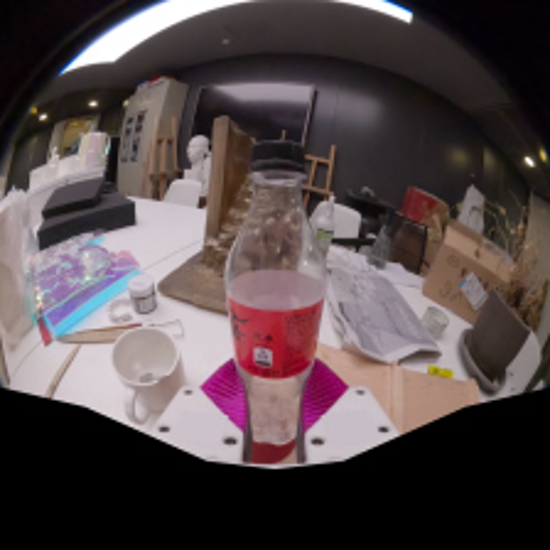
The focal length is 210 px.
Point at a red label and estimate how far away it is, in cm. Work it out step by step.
Position in the image: (268, 344)
Edge pixels: (233, 337), (314, 339)
Size in the image = sqrt((314 - 233)^2 + (339 - 337)^2) = 81 px
Physical size ≈ 3.9 cm
Distance from the camera = focal length * physical size / size in the image = 210 * 3.9 / 81 = 10.1 cm
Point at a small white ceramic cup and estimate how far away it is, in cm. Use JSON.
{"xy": [148, 362], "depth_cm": 24.1}
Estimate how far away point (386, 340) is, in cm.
39.8
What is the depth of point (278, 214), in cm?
8.5
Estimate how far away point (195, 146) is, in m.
1.913
